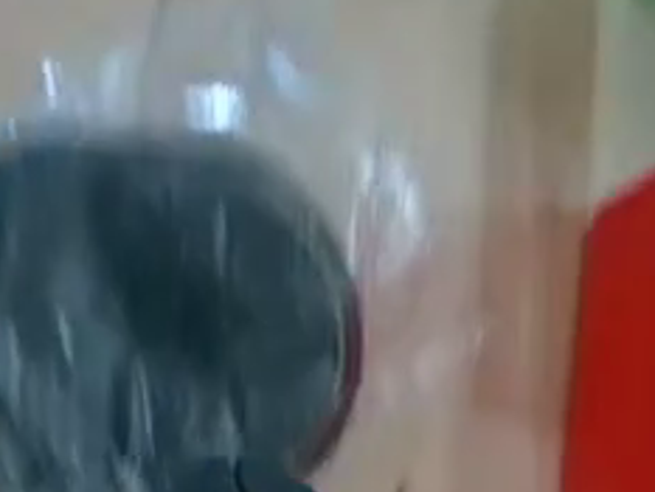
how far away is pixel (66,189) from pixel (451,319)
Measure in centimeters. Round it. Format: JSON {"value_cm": 10}
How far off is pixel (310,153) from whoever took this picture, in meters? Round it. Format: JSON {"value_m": 0.21}
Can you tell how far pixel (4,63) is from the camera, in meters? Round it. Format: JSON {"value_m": 0.17}
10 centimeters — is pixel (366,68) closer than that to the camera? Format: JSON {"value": false}
